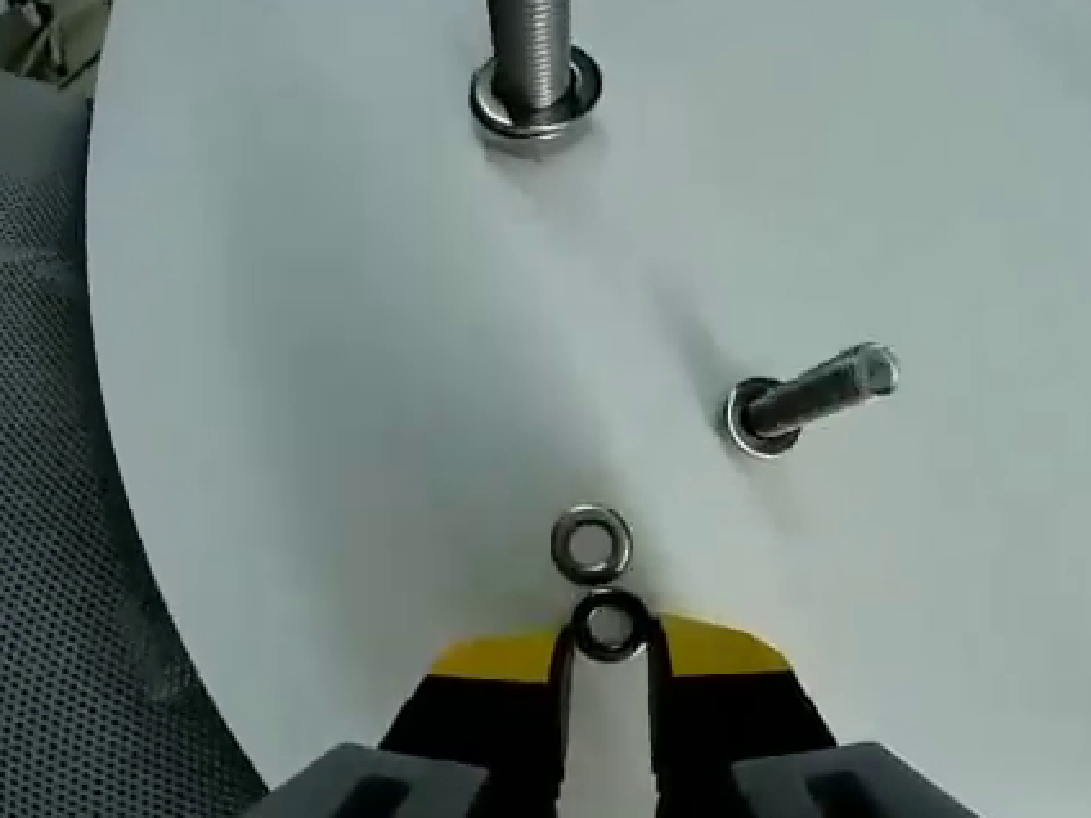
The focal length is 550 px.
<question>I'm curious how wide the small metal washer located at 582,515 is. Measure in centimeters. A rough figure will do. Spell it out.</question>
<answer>Two centimetres.</answer>
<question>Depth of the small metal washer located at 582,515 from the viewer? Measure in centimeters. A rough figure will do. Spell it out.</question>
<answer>Thirteen centimetres.</answer>
